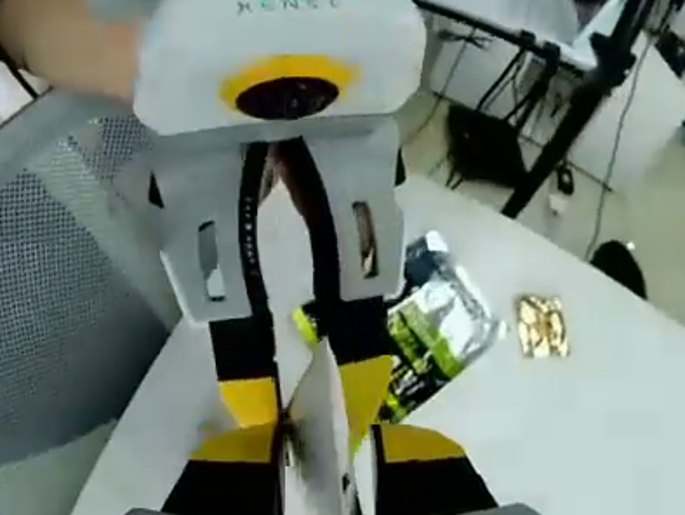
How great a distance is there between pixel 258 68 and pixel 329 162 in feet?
0.202

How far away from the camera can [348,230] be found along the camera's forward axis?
12.6 centimetres

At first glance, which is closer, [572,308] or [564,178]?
[572,308]

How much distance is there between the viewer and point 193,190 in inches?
4.42

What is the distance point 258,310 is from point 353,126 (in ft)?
0.229

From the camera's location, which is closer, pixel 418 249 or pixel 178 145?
pixel 178 145

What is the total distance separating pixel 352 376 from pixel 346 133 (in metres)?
0.085

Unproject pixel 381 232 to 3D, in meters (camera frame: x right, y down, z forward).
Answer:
(0.014, -0.009, 0.128)

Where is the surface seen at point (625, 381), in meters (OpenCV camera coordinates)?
(0.310, 0.133, 0.296)

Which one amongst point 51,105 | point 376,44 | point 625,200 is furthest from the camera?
point 625,200

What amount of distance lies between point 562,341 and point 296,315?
0.842ft

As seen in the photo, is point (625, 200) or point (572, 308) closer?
point (572, 308)

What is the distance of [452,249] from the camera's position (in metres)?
0.343

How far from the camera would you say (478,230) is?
1.181ft

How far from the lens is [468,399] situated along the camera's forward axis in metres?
0.272

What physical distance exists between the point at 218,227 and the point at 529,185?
0.609 m

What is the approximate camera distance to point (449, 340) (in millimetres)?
293

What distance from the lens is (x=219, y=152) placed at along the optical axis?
0.112m

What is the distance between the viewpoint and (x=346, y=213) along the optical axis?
0.125 meters

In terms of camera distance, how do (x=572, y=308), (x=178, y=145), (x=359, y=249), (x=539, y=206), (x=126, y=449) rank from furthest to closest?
(x=539, y=206) → (x=572, y=308) → (x=126, y=449) → (x=359, y=249) → (x=178, y=145)

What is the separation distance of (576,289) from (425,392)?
8.57 inches

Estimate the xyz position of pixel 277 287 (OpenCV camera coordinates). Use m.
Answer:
(-0.053, 0.025, 0.298)

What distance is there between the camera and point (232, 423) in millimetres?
238
